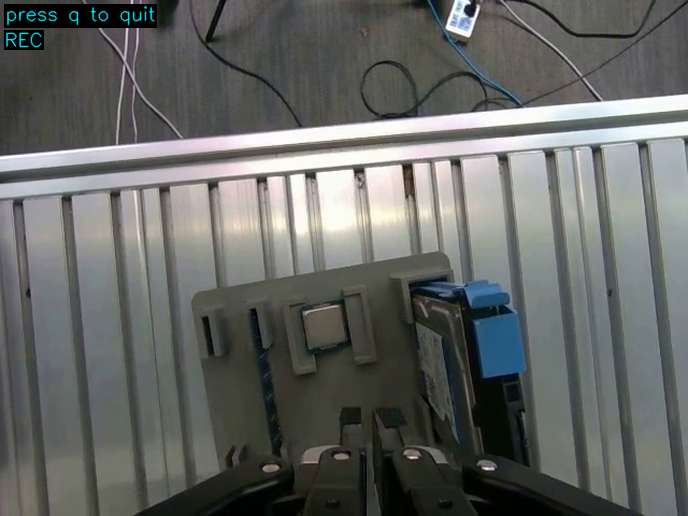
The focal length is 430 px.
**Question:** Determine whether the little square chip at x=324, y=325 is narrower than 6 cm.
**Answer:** yes

